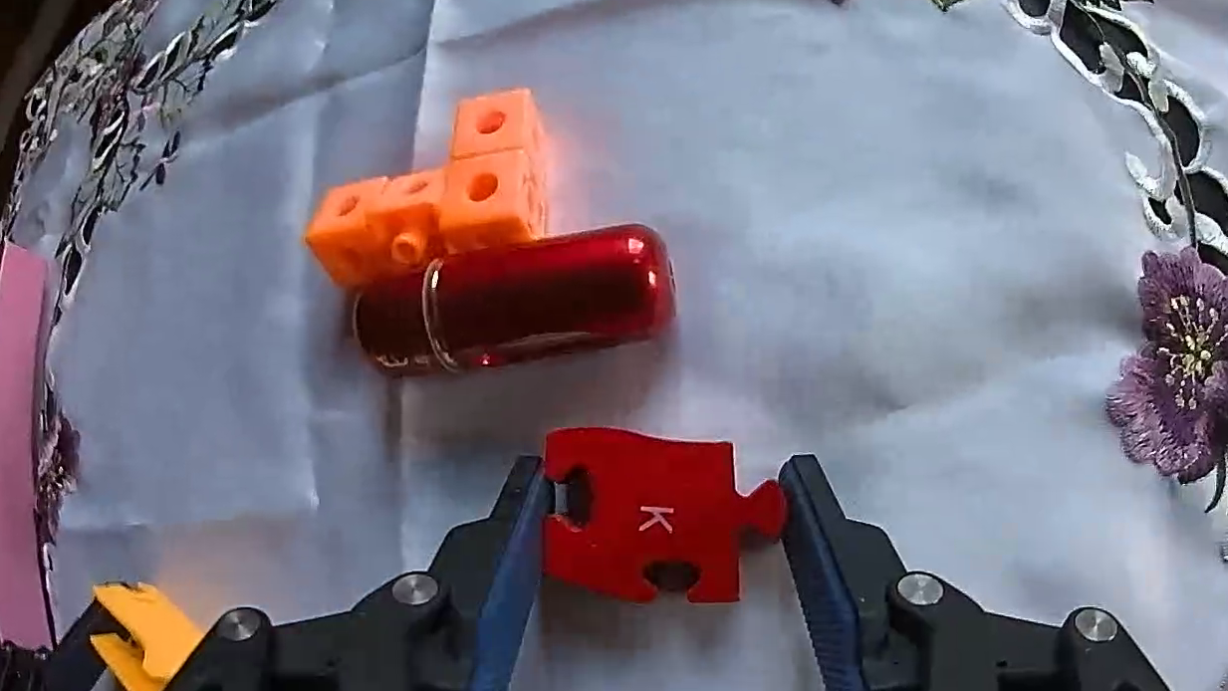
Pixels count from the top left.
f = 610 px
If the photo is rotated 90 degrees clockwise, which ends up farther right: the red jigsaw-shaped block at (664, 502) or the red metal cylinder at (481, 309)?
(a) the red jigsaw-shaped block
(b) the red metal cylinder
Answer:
b
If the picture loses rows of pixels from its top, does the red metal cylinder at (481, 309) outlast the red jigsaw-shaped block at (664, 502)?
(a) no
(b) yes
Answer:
a
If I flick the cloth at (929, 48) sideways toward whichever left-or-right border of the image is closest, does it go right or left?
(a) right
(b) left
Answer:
a
